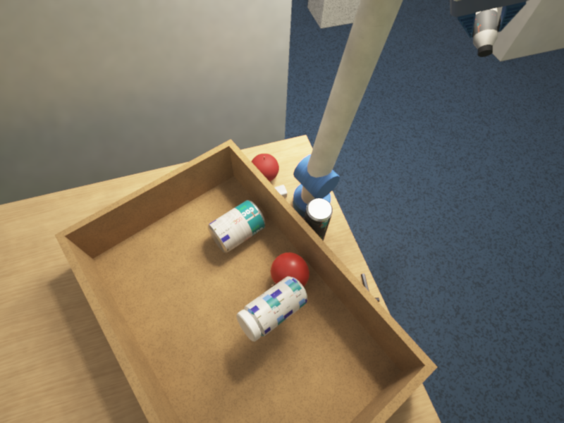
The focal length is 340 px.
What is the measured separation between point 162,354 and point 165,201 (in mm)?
319

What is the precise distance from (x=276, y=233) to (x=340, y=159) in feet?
4.034

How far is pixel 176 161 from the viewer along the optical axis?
3.796ft

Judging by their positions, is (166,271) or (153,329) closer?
(153,329)

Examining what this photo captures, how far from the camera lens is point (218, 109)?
3.358 ft

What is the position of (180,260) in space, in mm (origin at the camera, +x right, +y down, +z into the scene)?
(-225, 108, 745)

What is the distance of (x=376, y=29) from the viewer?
45.3cm

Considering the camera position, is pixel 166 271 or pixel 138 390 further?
pixel 166 271

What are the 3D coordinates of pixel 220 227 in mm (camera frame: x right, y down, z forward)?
(-129, 33, 705)

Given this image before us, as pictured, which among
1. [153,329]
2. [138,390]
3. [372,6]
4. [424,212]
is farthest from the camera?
[424,212]

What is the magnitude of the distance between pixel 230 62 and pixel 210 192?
36.1cm

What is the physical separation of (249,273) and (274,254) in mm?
71

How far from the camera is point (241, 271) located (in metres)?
0.737

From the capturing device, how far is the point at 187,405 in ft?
1.999

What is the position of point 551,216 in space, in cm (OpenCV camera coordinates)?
(141.5, 2.8, 176.5)

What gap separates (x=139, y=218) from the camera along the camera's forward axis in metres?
0.743

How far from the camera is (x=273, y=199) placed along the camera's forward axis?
0.711 m

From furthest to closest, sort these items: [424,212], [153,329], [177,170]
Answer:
[424,212], [177,170], [153,329]

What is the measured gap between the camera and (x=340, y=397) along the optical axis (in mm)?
622

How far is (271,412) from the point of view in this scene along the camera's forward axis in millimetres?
607

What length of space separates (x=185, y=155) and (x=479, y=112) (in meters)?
1.911

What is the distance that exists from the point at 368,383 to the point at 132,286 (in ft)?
1.683
